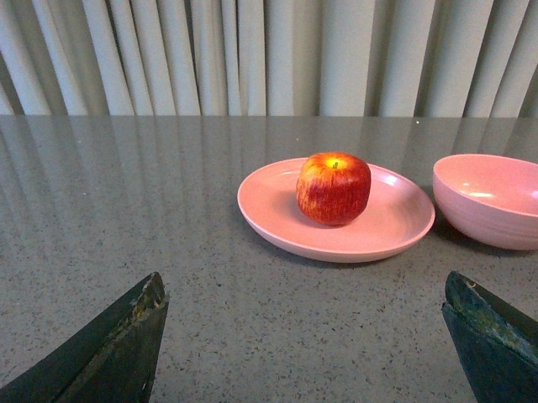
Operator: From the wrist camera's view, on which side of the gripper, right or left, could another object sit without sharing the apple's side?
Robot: Left.
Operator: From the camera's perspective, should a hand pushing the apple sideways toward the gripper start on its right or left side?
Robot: Right.
